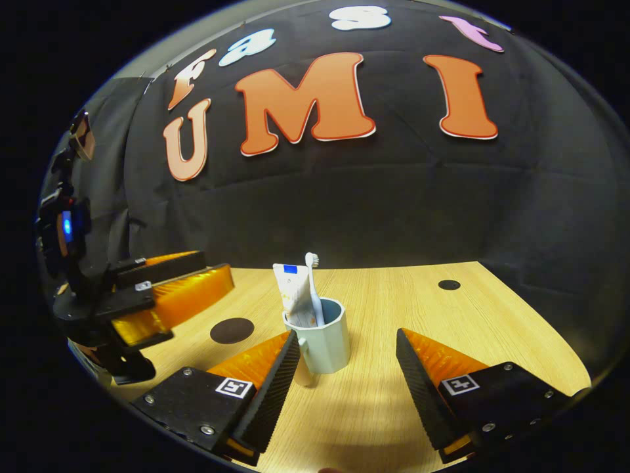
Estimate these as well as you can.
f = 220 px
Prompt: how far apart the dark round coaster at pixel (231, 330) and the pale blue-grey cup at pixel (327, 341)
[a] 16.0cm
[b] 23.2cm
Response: [b]

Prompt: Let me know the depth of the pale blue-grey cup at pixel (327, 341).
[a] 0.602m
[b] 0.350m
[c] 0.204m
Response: [c]

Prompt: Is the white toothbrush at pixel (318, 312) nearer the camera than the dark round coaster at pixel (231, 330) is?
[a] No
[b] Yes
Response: [b]

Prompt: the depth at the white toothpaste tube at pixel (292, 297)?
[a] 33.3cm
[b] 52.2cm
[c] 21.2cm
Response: [c]

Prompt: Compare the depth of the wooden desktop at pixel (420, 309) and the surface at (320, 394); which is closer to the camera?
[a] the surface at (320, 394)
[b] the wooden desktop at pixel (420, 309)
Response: [a]

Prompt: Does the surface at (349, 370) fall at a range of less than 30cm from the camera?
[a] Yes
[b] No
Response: [a]

